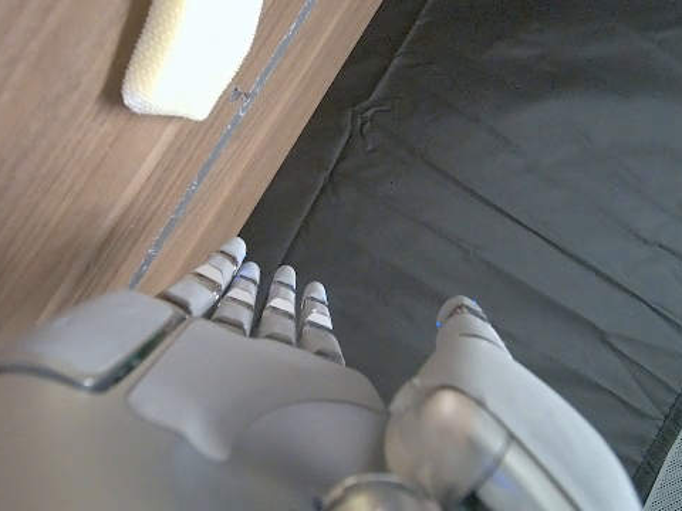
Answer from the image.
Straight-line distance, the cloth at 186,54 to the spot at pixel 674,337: 864 mm.
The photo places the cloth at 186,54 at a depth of 147 mm.
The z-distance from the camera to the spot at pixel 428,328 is 575 mm.
